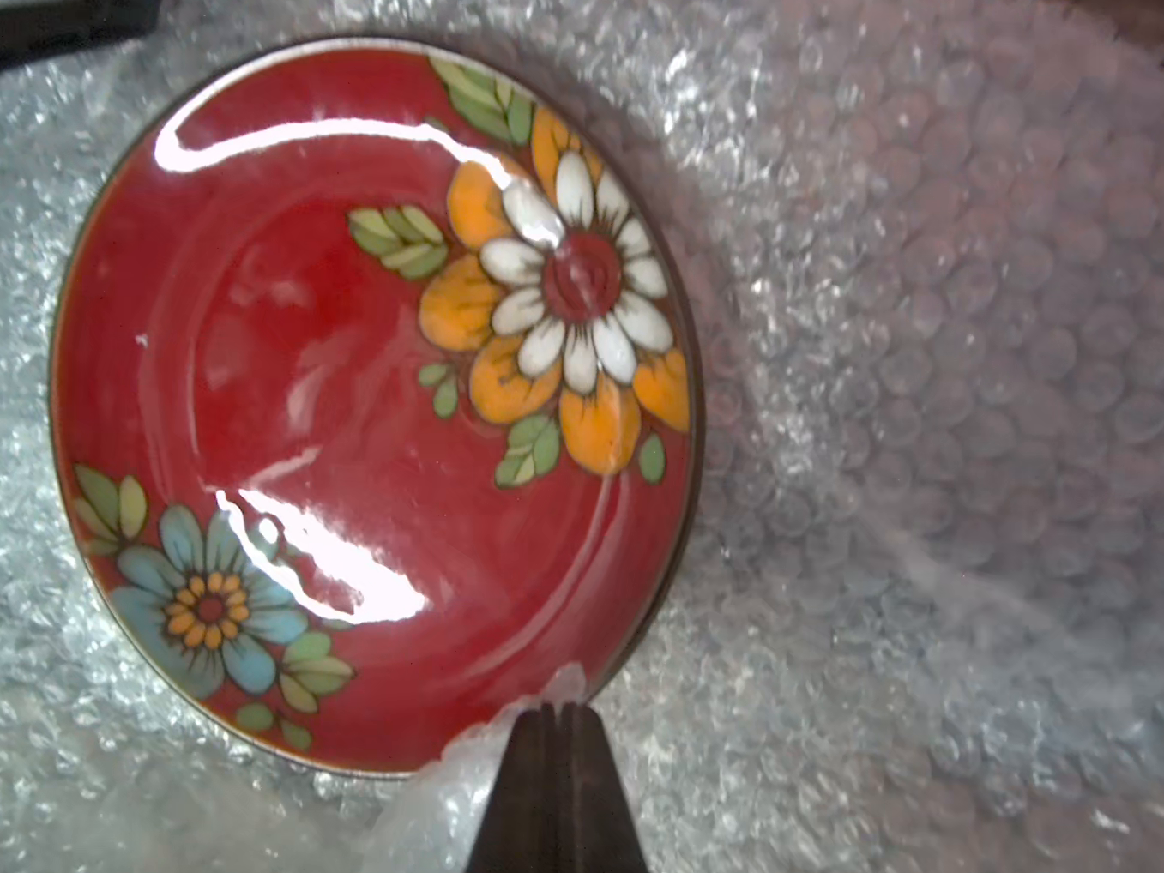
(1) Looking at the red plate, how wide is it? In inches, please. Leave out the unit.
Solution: 6.3
